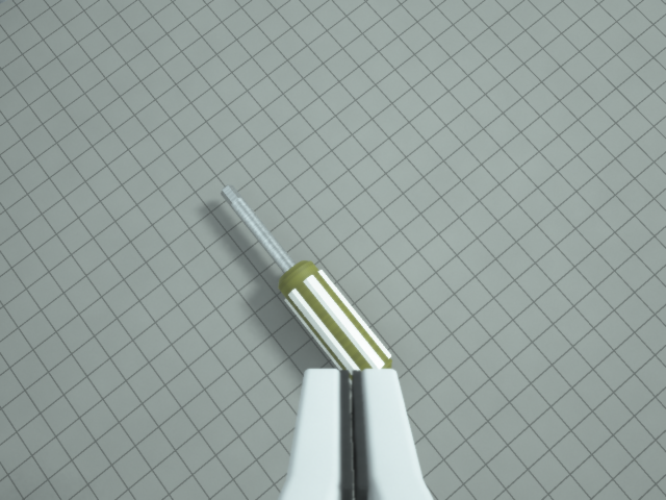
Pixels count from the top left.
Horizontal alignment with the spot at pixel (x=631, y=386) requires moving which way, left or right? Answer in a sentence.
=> Aligning the TCP with the spot at pixel (x=631, y=386) requires a shift to the right.
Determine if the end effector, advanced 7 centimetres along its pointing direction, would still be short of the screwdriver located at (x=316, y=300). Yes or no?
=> yes
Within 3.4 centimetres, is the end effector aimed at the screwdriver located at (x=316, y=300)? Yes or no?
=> no
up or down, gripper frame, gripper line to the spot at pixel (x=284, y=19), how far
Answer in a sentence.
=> In the gripper's own frame, the spot at pixel (x=284, y=19)'s up/down displacement from the approach line is 7 centimetres up.
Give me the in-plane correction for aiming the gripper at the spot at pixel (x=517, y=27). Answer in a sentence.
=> The alignment correction needed for the spot at pixel (x=517, y=27) in the end effector's frame is 11 centimetres to the right and 6 centimetres up.
